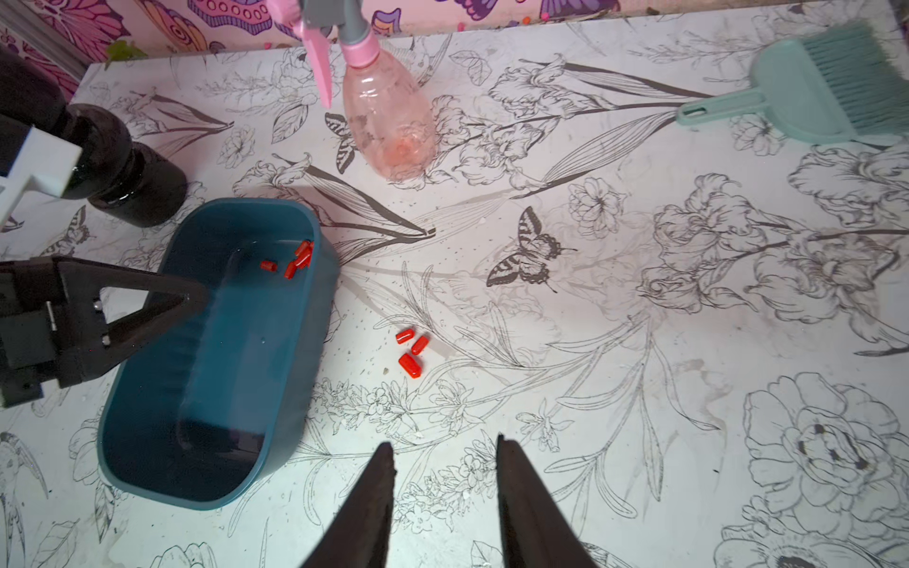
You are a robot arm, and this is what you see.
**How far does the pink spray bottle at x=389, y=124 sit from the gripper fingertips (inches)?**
about 11.2 inches

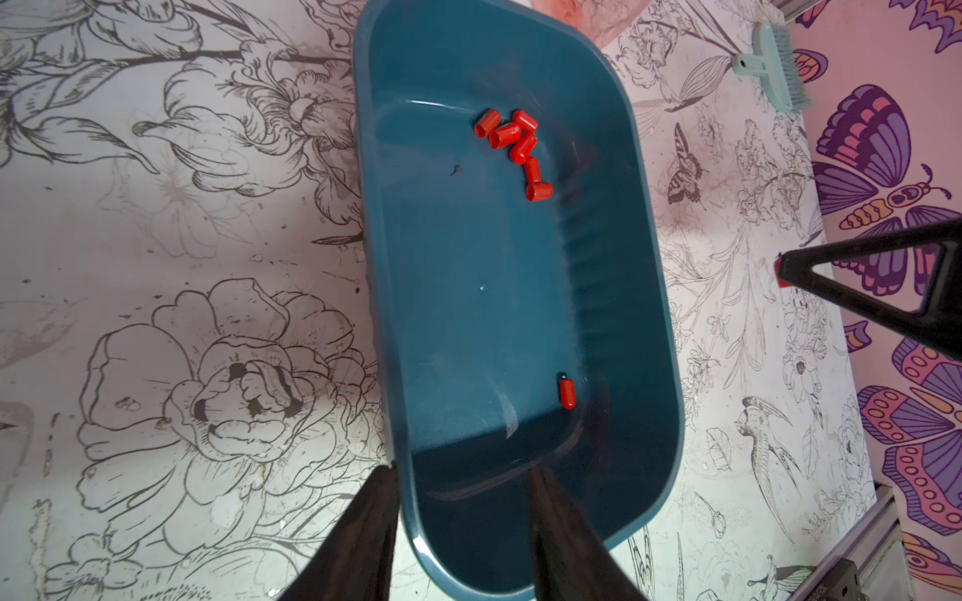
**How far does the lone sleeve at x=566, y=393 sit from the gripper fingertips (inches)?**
about 5.6 inches

